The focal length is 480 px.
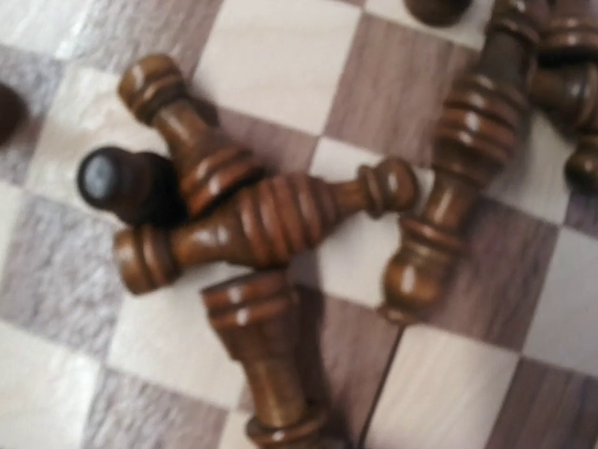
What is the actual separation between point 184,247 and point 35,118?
5.0cm

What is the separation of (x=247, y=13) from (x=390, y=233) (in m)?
0.06

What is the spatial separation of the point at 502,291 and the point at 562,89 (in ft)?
0.15

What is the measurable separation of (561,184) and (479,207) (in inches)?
0.83

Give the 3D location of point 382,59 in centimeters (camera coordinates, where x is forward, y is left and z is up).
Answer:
(9.9, -1.9, 3.6)

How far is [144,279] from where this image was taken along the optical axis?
0.273 feet

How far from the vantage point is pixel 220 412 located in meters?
0.10

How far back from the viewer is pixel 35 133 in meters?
0.10

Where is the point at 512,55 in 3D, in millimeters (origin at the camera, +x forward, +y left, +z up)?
(87, -43, 34)

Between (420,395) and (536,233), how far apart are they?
44 millimetres

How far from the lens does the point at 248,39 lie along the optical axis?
0.10m

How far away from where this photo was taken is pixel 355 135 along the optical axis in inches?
3.89

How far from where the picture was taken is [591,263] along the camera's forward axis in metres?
0.10

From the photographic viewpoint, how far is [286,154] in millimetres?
99

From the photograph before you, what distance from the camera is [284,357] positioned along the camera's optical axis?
3.34 inches

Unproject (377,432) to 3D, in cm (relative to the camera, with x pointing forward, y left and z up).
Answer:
(9.8, -1.8, -4.5)

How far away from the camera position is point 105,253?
0.322ft
